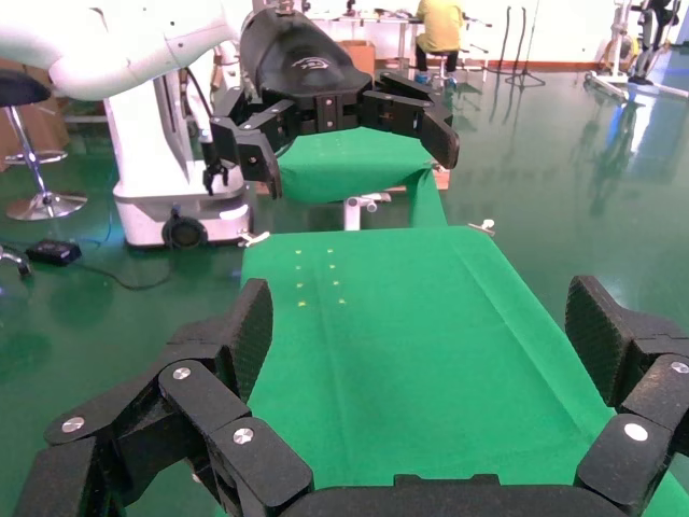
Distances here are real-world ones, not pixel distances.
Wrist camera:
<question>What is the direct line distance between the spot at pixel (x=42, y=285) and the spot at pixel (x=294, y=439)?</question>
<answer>1.65 m</answer>
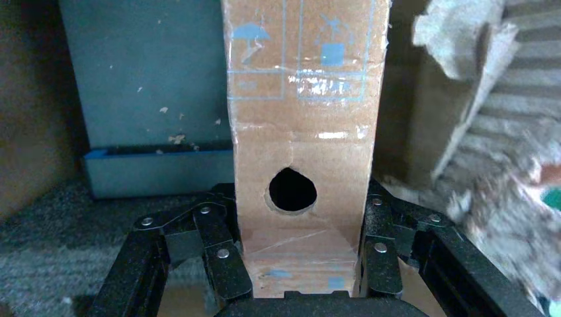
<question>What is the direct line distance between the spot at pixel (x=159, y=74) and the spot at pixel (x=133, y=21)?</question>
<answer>0.04 m</answer>
